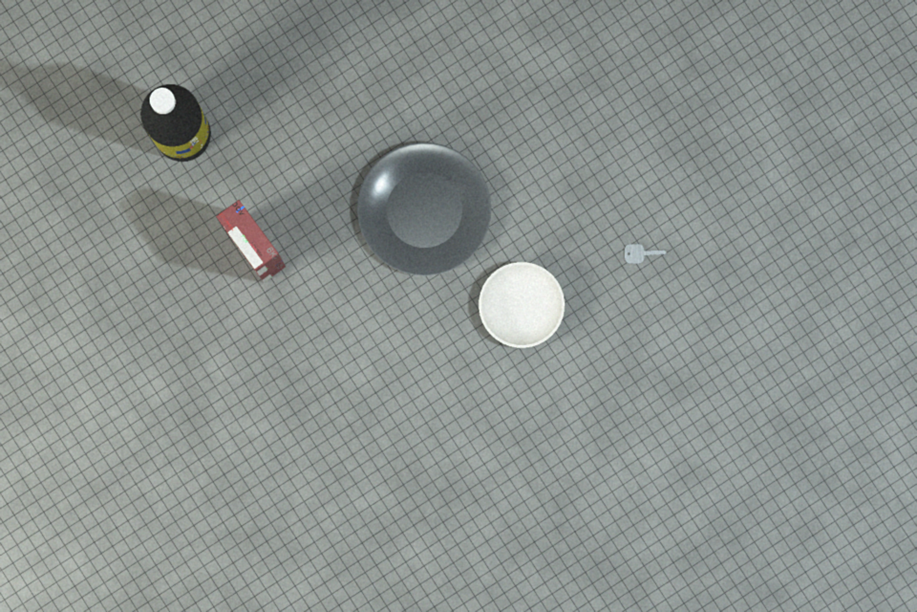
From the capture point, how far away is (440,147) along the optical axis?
4.152 meters

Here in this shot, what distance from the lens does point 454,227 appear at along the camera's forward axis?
13.635 feet

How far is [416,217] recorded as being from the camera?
163.65 inches

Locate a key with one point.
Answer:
(638,253)

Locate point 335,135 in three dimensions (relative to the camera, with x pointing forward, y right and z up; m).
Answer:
(4.170, -0.164, 0.228)

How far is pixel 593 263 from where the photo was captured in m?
4.156

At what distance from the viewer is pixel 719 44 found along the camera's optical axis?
418.2cm

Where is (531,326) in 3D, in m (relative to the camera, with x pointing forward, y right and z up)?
(4.145, 0.097, -0.027)

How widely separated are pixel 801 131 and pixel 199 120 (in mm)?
813

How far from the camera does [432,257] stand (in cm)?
414.6

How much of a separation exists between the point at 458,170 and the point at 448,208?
0.052 m

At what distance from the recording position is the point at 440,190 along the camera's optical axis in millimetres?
4160

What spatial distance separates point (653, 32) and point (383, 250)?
466mm

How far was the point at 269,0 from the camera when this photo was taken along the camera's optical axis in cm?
418.5

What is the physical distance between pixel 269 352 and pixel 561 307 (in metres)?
0.392

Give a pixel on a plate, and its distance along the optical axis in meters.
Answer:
(424,208), 4.158 meters
